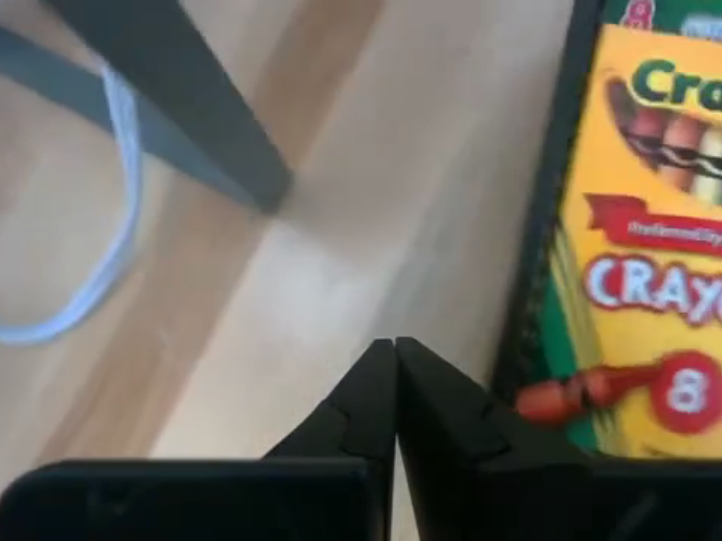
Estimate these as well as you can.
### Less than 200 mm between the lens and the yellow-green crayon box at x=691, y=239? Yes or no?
yes

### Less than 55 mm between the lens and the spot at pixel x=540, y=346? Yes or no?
no

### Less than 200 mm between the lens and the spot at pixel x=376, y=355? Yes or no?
yes

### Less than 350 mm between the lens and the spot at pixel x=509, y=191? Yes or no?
yes

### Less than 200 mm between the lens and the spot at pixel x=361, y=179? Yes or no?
yes

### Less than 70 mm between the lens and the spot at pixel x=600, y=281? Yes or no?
no

